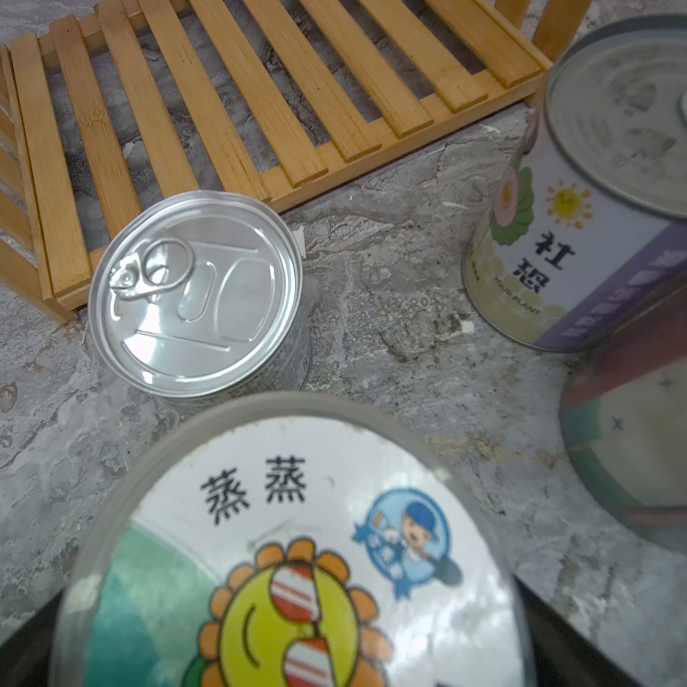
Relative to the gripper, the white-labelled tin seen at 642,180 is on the right.
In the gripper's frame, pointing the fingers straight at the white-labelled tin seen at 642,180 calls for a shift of 9.3 centimetres to the right and 8.0 centimetres up.
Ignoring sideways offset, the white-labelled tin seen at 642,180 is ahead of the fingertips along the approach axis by 4.8 centimetres.
